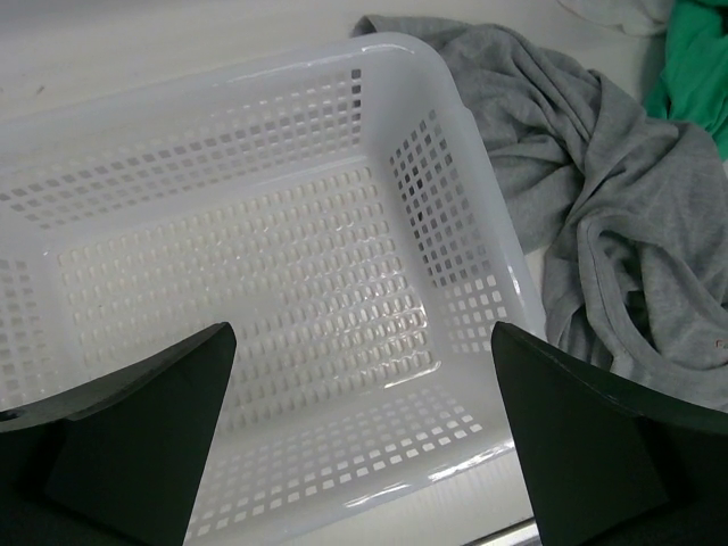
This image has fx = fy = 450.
The point at (490, 530) or the point at (579, 388): which one is nearer the camera? Tell me briefly.
The closer one is the point at (579, 388).
The point at (687, 49) or the point at (664, 474): which one is nearer the camera? Tell me briefly.
The closer one is the point at (664, 474).
The point at (113, 382) or the point at (256, 432): which one is nearer the camera? Tell me briefly.
The closer one is the point at (113, 382).
From the point at (687, 49), how far is the point at (664, 474)? Tell me briefly.
I get 45.8 centimetres.
